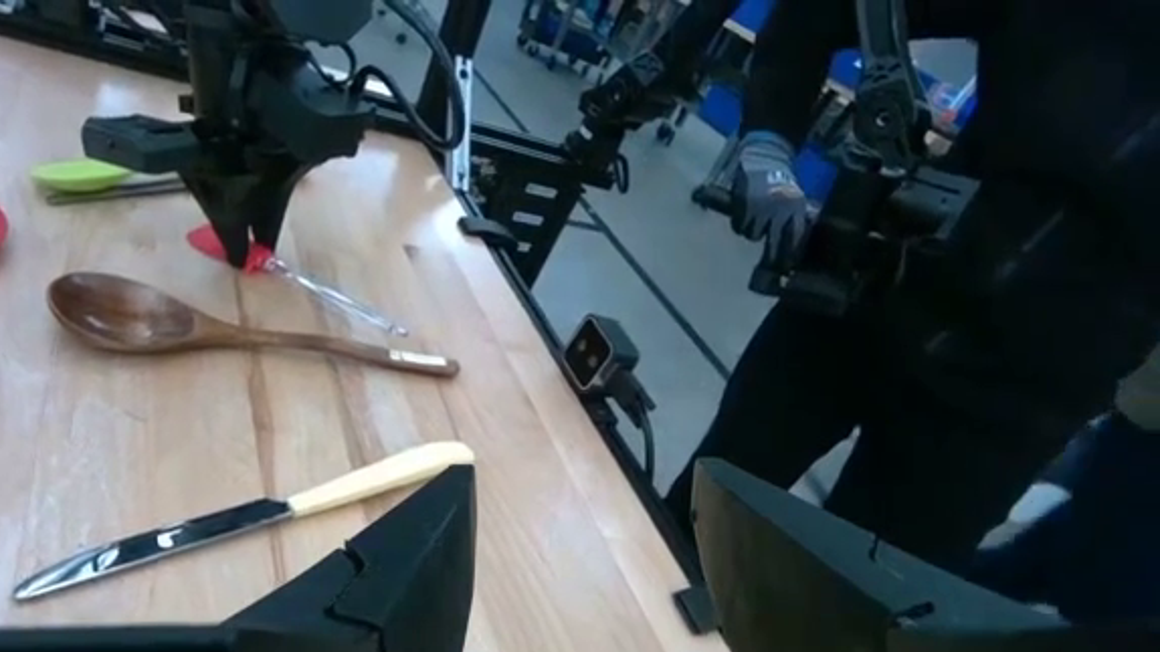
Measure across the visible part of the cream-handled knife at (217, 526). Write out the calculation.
Physical span ≈ 21.0 cm
Edges: (14, 589), (470, 448)
Span in pixels = √((470 − 14)² + (589 − 448)²) = 477 px
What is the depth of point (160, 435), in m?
0.318
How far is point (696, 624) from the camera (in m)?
0.355
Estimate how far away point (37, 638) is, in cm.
3.6
